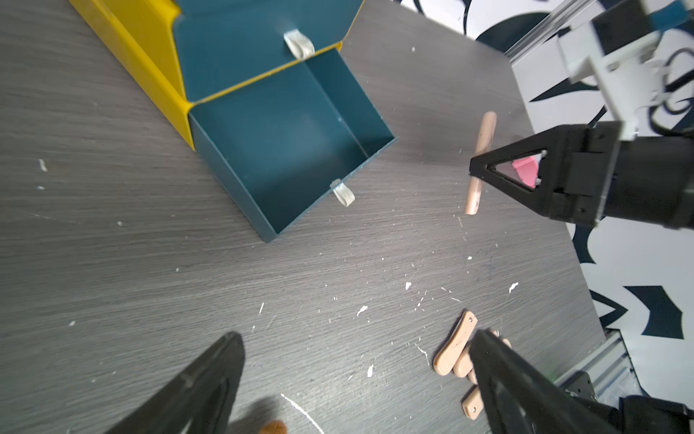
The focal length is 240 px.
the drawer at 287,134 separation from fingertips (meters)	0.259
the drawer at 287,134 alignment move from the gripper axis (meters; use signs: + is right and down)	-0.080, -0.030
